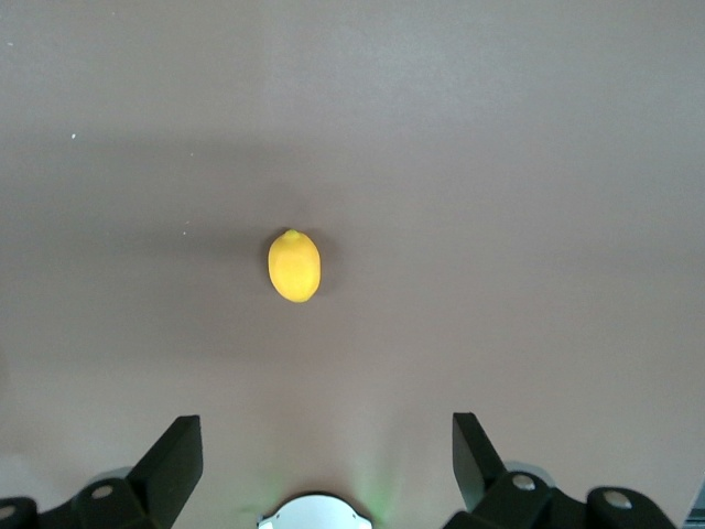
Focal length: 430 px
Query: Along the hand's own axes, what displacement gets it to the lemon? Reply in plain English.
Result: It's 2.3 inches to the left, 1.1 inches up and 13.6 inches forward.
